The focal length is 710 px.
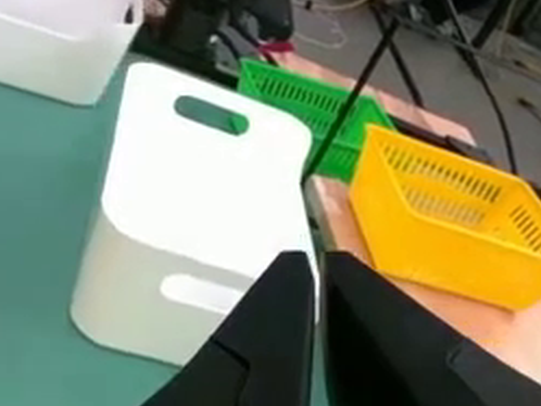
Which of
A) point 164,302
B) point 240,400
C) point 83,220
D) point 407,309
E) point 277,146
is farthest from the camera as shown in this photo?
point 277,146

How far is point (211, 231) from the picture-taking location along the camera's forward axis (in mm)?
480

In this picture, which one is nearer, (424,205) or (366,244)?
(366,244)

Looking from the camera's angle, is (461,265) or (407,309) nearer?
(407,309)

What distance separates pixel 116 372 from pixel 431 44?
3.83 meters

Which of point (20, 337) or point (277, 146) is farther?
point (277, 146)

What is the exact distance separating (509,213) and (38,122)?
363 mm

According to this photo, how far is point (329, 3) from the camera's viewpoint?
3584mm

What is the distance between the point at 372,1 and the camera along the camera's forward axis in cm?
379.1

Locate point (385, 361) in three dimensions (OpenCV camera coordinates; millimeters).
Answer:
(12, 16, 75)

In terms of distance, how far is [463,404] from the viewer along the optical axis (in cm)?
6.5

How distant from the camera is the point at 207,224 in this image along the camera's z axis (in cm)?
48.5

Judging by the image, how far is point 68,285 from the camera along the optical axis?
39.3cm

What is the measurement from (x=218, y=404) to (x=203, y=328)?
0.31m

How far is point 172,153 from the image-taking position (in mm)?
502

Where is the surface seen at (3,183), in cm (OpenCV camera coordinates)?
(-16.5, -1.2, 43.3)

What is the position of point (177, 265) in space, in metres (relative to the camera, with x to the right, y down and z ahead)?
(-0.044, 0.029, 0.336)

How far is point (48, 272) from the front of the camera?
1.291 feet

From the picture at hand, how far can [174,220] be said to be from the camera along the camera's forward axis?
1.544ft

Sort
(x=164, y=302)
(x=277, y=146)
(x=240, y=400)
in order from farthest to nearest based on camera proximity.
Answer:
(x=277, y=146), (x=164, y=302), (x=240, y=400)

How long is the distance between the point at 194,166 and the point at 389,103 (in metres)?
0.41

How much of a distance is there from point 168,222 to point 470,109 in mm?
3195

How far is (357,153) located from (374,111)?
9.1 cm
